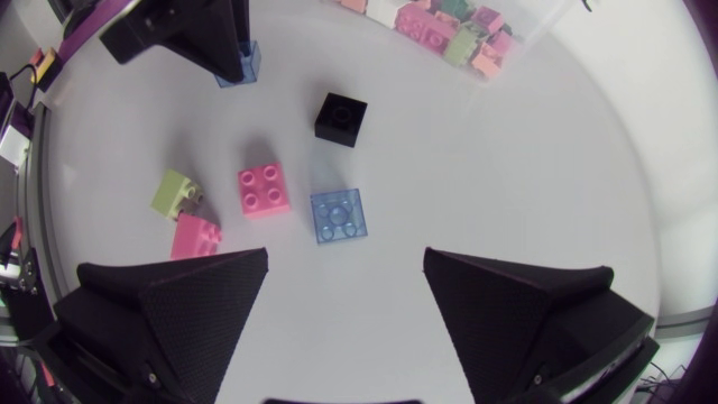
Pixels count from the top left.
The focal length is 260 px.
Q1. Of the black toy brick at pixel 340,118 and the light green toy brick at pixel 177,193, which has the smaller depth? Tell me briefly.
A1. The closer one is the light green toy brick.

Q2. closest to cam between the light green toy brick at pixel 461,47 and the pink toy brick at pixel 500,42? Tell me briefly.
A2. Closer: the pink toy brick

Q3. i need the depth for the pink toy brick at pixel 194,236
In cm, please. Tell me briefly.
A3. Maybe 13.7 cm.

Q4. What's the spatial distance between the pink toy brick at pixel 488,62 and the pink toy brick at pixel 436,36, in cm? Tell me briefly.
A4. About 6.0 cm.

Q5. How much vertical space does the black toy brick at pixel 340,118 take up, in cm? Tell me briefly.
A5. It stands 2.3 cm high.

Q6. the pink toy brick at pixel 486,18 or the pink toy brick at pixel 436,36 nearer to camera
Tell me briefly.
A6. The nearer one is the pink toy brick at pixel 486,18.

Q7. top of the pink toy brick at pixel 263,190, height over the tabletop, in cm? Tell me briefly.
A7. It reaches 2.2 cm.

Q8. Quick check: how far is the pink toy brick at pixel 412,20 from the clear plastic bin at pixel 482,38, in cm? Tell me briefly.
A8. About 7.9 cm, straight-line.

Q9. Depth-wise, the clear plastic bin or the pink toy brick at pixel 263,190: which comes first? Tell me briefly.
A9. Going with the pink toy brick.

